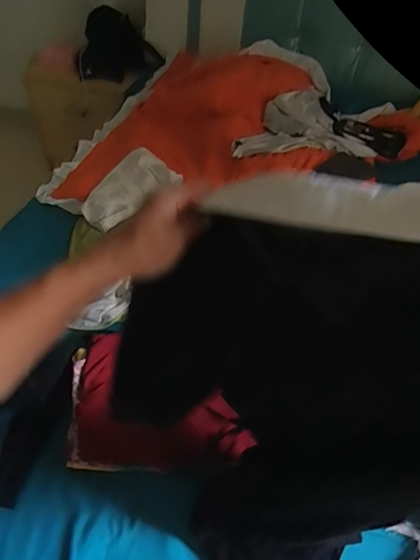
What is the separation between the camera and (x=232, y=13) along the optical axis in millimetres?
1727

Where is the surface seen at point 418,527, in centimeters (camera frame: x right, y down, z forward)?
(34.3, 40.8, 68.1)

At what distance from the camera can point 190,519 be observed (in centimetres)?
65.8

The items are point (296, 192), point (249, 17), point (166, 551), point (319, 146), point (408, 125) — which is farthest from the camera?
point (249, 17)

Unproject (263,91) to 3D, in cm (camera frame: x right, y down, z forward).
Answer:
(20.1, -70.9, 155.4)

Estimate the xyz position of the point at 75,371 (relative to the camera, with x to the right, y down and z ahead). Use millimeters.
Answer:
(-258, 177, 795)

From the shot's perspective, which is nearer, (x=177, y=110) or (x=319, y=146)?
(x=319, y=146)

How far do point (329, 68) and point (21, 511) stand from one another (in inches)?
74.97

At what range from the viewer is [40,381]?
80.8 cm

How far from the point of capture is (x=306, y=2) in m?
1.703

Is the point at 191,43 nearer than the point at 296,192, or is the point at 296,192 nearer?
the point at 296,192

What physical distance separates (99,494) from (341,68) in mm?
1874

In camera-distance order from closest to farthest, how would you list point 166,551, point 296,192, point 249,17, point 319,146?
1. point 296,192
2. point 166,551
3. point 319,146
4. point 249,17

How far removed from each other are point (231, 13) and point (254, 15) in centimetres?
9.8

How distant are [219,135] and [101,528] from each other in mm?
1188

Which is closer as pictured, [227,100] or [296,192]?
[296,192]

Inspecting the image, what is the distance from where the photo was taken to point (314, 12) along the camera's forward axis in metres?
1.728

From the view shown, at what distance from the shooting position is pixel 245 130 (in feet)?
4.484

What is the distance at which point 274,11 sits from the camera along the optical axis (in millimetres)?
1716

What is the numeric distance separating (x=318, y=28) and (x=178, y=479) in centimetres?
182.6

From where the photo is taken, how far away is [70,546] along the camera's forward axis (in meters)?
0.640

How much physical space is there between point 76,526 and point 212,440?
0.252 metres

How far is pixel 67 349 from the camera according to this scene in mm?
838
